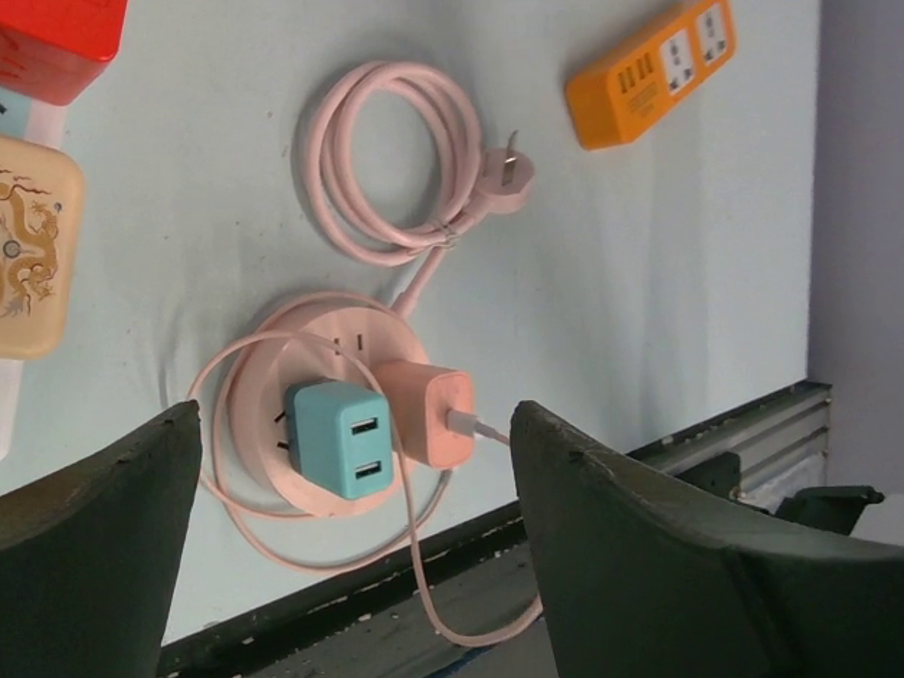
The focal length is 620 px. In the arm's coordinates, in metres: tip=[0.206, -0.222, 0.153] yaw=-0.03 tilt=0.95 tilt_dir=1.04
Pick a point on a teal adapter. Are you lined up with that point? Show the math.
Teal adapter: pixel (337, 412)
Where the gripper would land if it went straight down: (169, 359)
Offset right in the picture ≈ 0.043 m
Offset up in the picture ≈ -0.017 m
Picture right, in the arm's axes = (cos(yaw), sin(yaw)) = (cos(-0.03), sin(-0.03)) = (1.000, -0.030)
Picture up, in the arm's axes = (-sin(yaw), cos(yaw)) = (0.030, 1.000)
Move = offset right × picture right + offset up × picture up = 0.043 × (1.000, -0.030) + (-0.017) × (0.030, 1.000) = (0.042, -0.018) m
Target = tip + move = (0.206, -0.222) + (0.042, -0.018) = (0.248, -0.240) m
Distance to move = √(0.042² + (-0.018)²) = 0.046 m
Lined up (within 0.02 m)? 0.046 ≥ 0.02, so no
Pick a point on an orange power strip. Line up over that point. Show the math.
Orange power strip: pixel (634, 84)
Where the gripper would land if it went straight down: (169, 359)
Offset right in the picture ≈ 0.282 m
Offset up in the picture ≈ 0.159 m
Picture right, in the arm's axes = (cos(yaw), sin(yaw)) = (cos(-0.03), sin(-0.03)) = (1.000, -0.030)
Picture up, in the arm's axes = (-sin(yaw), cos(yaw)) = (0.030, 1.000)
Move = offset right × picture right + offset up × picture up = 0.282 × (1.000, -0.030) + 0.159 × (0.030, 1.000) = (0.287, 0.151) m
Target = tip + move = (0.206, -0.222) + (0.287, 0.151) = (0.493, -0.071) m
Distance to move = √(0.287² + 0.151²) = 0.324 m
Lined up before the move (within 0.02 m)? 0.324 ≥ 0.02, so no
